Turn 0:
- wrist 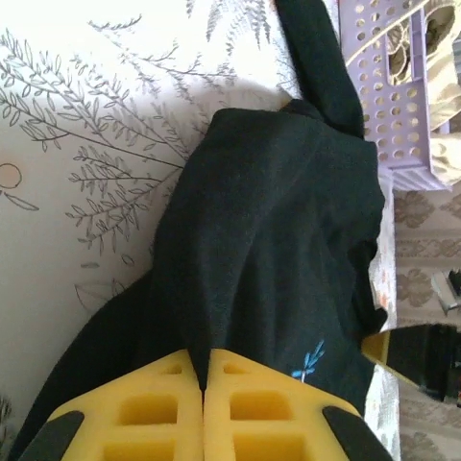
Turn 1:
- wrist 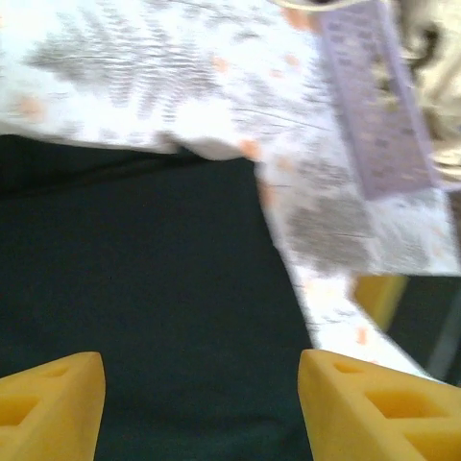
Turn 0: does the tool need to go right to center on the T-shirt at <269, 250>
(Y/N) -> Y
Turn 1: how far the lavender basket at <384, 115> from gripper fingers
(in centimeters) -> 39.4 cm
